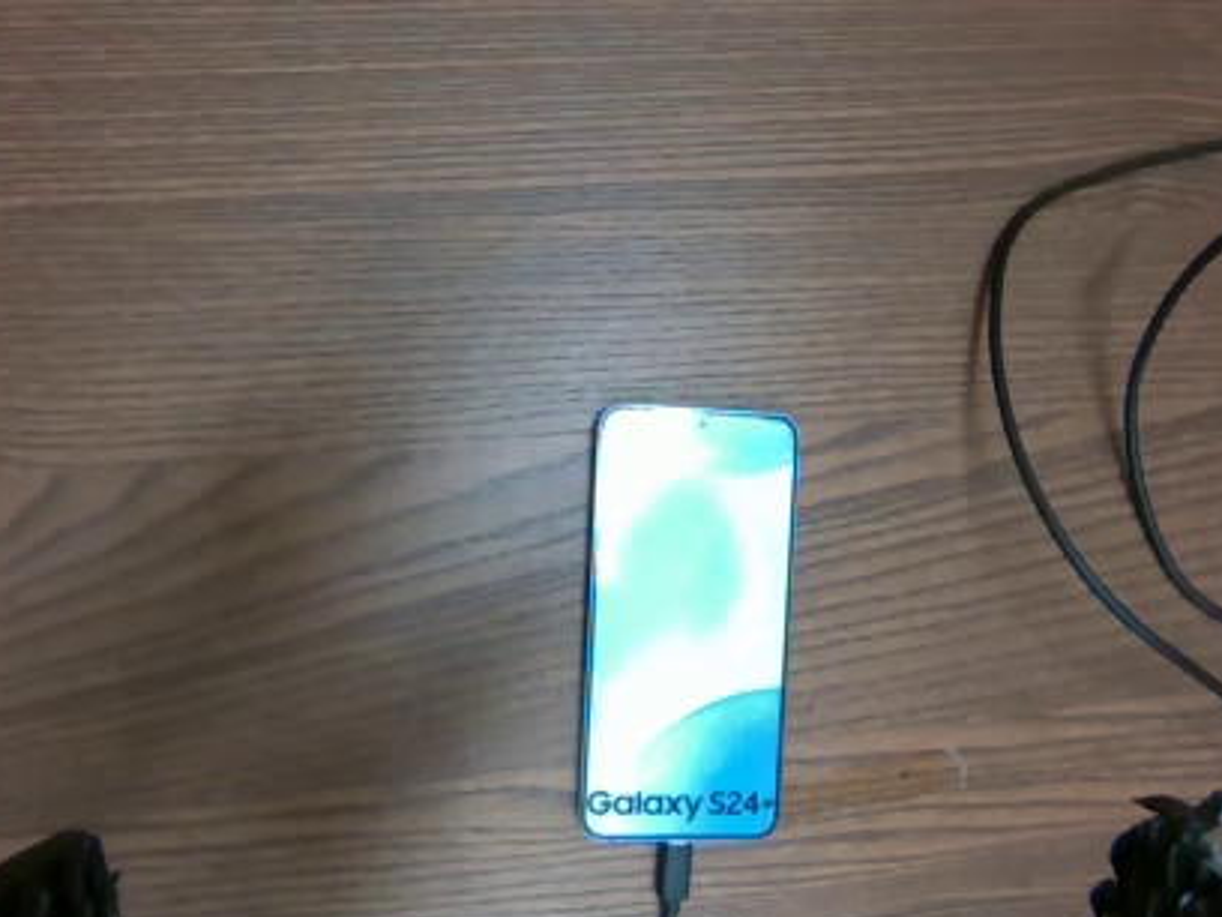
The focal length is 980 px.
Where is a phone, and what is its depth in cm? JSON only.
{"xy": [693, 477], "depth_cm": 35.3}
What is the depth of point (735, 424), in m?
0.355
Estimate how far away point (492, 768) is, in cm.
35.4
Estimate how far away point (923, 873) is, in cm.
38.2
